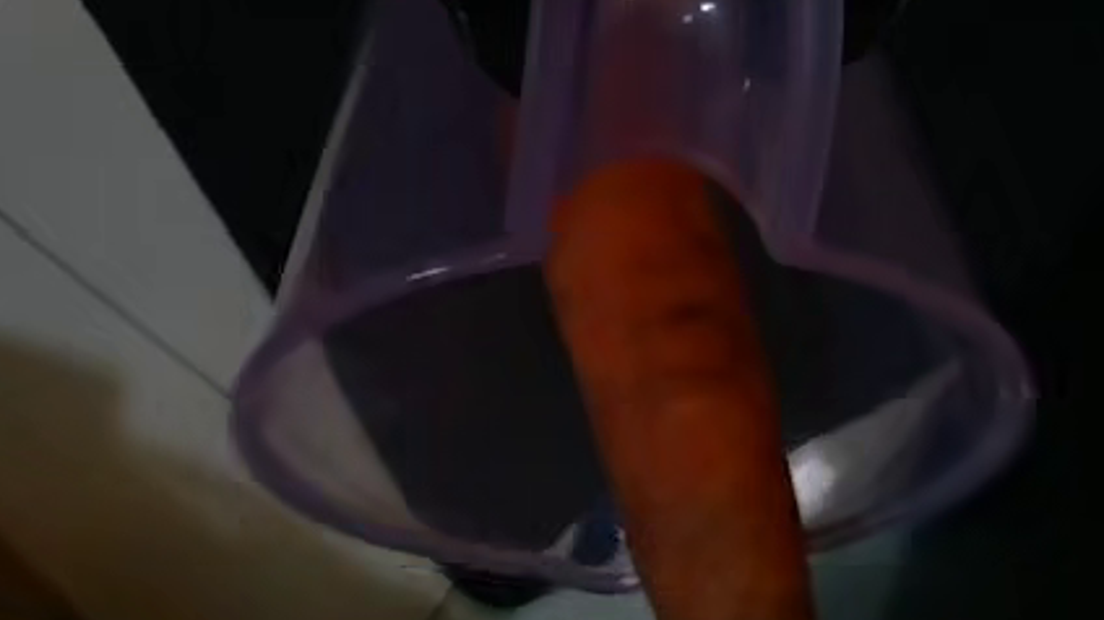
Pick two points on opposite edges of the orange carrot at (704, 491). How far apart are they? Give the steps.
Actual size ≈ 1.4 cm
Endpoints: (620, 511), (790, 471)
Size in pixels = √((790 - 620)² + (511 - 471)²) = 175 px
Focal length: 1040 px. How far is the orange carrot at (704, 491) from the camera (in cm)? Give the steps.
Distance from the camera = focal length · actual size / size in pixels = 1040 · 1.4 / 175 = 8.3 cm
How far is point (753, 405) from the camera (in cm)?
7.9
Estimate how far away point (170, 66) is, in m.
0.833
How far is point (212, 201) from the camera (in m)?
0.840
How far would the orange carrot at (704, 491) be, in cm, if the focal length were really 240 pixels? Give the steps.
Distance from the camera = focal length · actual size / size in pixels = 240 · 1.4 / 175 = 1.9 cm
